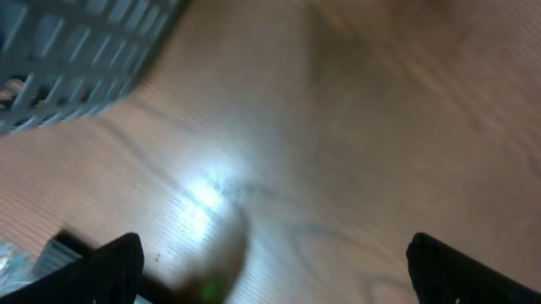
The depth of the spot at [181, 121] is 31.7 centimetres.
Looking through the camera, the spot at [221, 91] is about 30.9 centimetres away.
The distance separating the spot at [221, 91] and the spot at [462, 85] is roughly 26.5 centimetres.
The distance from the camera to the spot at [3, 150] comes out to 33.4 centimetres.
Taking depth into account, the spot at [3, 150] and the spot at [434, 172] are 51.8 centimetres apart.
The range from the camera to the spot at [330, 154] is 31.7 centimetres.
